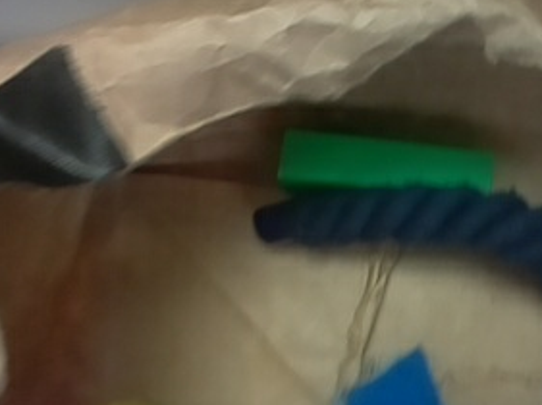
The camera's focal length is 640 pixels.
Looking at the picture, what's the actual width of the green sponge at pixel x=386, y=161, in mm? No need to be exact. Answer in JSON.
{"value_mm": 14}
Estimate depth: the green sponge at pixel x=386, y=161. In mm, please. No need to be exact. Answer in JSON.
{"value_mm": 181}
Give an estimate of the overall length of the green sponge at pixel x=386, y=161. In mm, please. No need to be exact. Answer in JSON.
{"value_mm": 60}
